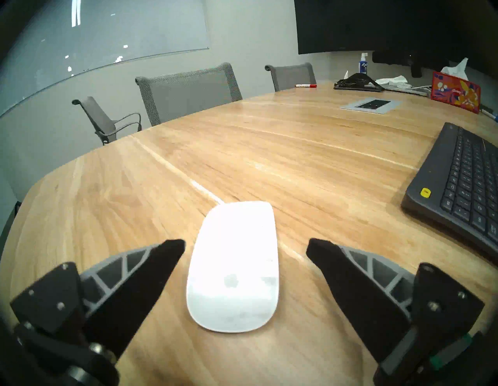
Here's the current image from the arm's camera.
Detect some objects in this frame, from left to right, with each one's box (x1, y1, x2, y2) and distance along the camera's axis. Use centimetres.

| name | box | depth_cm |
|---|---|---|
| gray mesh chair | [72, 96, 142, 145] | 115.5 |
| gray mesh chair | [135, 62, 242, 126] | 73.1 |
| white computer mouse | [186, 201, 279, 333] | 10.5 |
| gray mesh chair | [265, 62, 316, 91] | 109.0 |
| blue spray bottle | [359, 53, 368, 74] | 98.1 |

